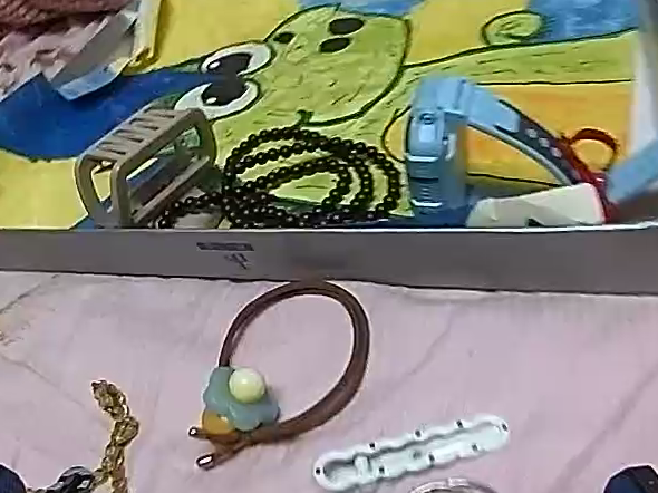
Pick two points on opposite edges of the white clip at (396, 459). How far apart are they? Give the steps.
Actual size ≈ 5.9 cm
Endpoints: (314, 481), (508, 431)
Apparent size = sqrt((508 - 314)^2 + (481 - 431)^2) = 200 px
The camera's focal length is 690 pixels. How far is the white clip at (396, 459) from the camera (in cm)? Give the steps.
Depth = focal length * actual size / apparent size = 690 * 5.9 / 200 = 20.4 cm
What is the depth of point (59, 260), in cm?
29.9
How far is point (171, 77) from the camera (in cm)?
42.2
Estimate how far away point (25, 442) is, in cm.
23.8
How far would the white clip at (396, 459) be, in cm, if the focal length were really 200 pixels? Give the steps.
Depth = focal length * actual size / apparent size = 200 * 5.9 / 200 = 5.9 cm
